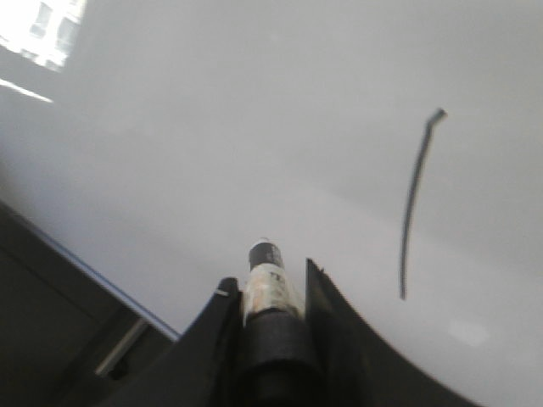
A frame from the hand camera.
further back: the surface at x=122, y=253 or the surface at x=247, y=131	The surface at x=122, y=253.
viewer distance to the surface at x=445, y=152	24.3 cm.
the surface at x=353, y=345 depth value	7.7 cm.
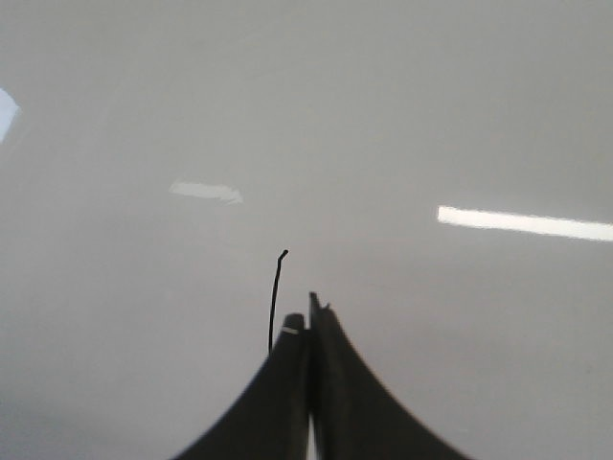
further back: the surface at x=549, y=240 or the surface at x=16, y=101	The surface at x=16, y=101.
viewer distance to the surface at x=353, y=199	40.0 cm.
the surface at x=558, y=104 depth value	35.4 cm.
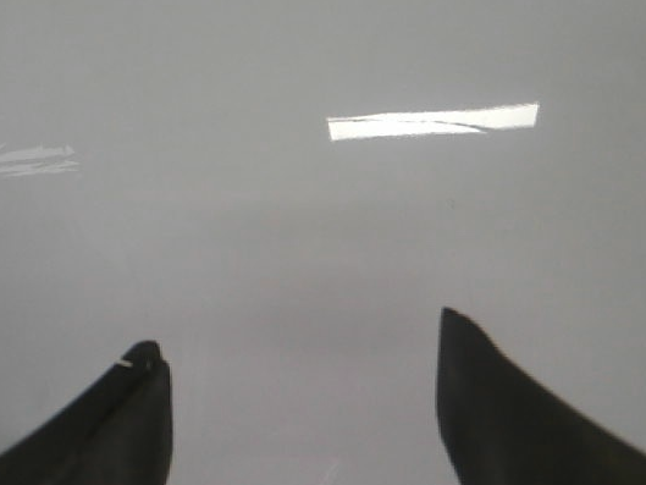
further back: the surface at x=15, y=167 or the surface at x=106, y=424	The surface at x=15, y=167.
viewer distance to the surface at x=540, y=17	37.5 cm.
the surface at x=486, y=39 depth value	38.0 cm.
